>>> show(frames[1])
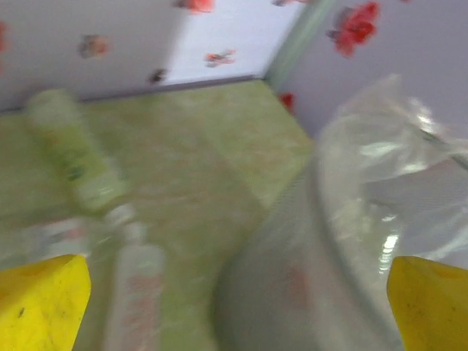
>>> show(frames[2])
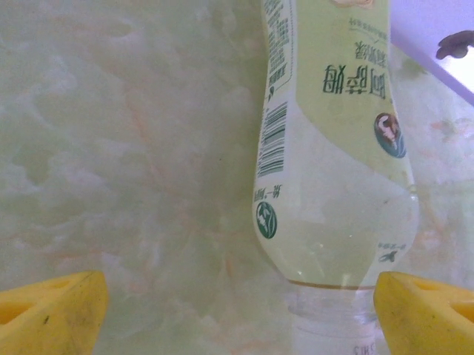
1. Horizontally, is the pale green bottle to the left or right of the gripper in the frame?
Right
